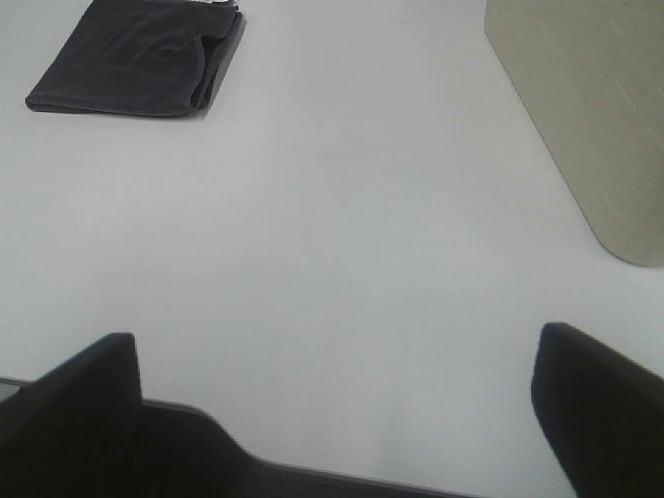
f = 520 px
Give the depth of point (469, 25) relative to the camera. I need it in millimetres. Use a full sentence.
The estimated depth of point (469, 25) from the camera is 547 millimeters.
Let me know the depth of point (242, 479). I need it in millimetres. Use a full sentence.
Point (242, 479) is at a depth of 299 millimeters.
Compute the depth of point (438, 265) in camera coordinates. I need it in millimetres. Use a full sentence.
The range from the camera to point (438, 265) is 381 millimeters.
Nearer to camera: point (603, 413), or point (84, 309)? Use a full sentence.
Of point (603, 413) and point (84, 309), the camera is closer to point (603, 413).
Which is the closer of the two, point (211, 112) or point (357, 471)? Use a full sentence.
Of point (211, 112) and point (357, 471), the camera is closer to point (357, 471).
